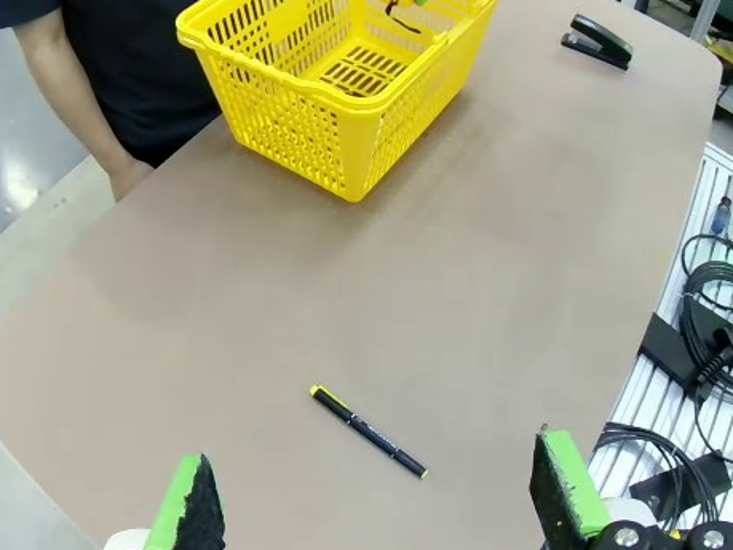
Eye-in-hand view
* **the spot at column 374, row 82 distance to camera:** 31 inches
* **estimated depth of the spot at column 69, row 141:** 77 inches
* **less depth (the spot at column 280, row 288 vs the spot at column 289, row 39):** The spot at column 280, row 288
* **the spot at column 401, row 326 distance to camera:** 23 inches
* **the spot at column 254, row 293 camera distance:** 24 inches
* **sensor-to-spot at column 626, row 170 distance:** 28 inches
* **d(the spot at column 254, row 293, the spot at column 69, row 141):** 70 inches
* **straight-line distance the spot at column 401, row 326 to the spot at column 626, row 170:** 16 inches
